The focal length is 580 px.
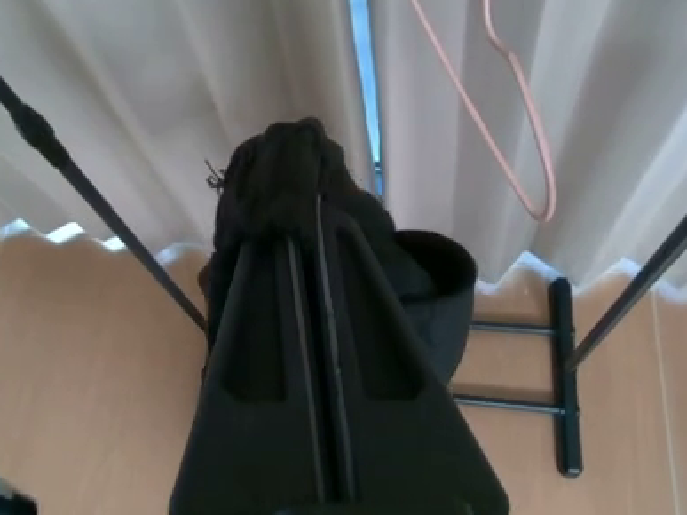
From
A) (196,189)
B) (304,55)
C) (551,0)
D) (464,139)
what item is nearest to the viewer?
(551,0)

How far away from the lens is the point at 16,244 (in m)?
1.63

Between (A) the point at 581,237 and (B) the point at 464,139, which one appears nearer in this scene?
(B) the point at 464,139

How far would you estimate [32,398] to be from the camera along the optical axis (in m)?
1.40

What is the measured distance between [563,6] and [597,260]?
0.59 metres

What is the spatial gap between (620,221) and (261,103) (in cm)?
61.2

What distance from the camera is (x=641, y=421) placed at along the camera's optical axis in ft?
4.06

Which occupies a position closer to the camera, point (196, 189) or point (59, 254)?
point (196, 189)

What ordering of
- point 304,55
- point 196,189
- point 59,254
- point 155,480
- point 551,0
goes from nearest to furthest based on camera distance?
1. point 551,0
2. point 304,55
3. point 196,189
4. point 155,480
5. point 59,254

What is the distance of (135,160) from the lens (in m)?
1.03

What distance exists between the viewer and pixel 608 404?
1.26m

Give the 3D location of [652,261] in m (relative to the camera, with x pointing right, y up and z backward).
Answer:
(0.370, -0.005, -0.756)

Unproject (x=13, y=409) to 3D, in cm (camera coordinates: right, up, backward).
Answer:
(-86.1, -39.9, -139.5)

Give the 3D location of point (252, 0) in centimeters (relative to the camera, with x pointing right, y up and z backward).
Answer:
(-11.4, 32.2, -70.4)

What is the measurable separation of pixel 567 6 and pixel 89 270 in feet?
4.44

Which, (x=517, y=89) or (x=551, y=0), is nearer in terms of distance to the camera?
(x=551, y=0)

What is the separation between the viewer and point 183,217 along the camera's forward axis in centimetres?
121.9

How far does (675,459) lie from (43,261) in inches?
63.25

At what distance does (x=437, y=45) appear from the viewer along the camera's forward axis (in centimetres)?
69.5

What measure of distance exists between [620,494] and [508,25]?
936mm

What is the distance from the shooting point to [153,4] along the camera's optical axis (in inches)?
28.00

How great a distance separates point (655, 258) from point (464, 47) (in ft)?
1.15

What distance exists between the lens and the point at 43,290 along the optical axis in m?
1.55
